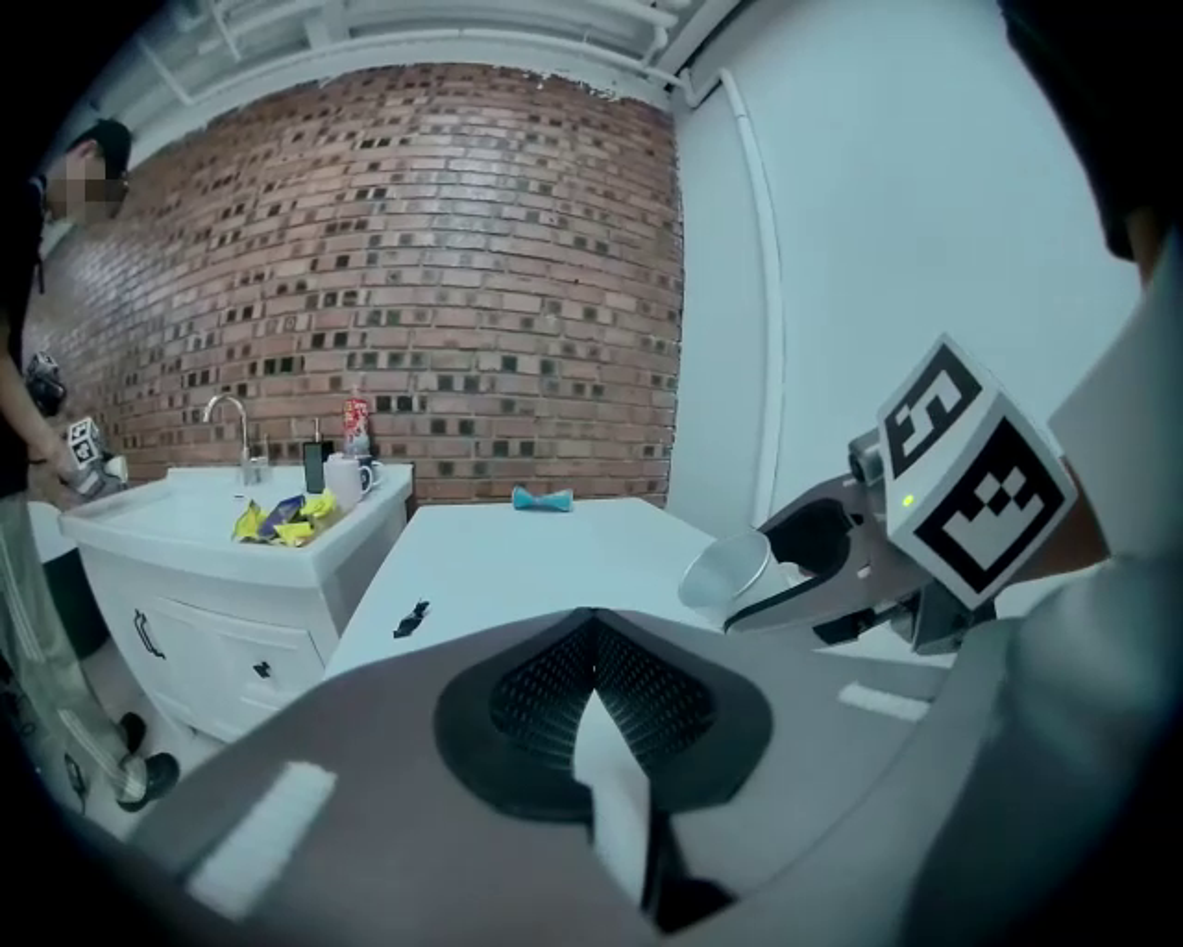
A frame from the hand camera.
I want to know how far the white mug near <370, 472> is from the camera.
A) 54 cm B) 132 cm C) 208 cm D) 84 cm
A
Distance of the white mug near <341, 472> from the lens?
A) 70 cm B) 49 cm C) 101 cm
B
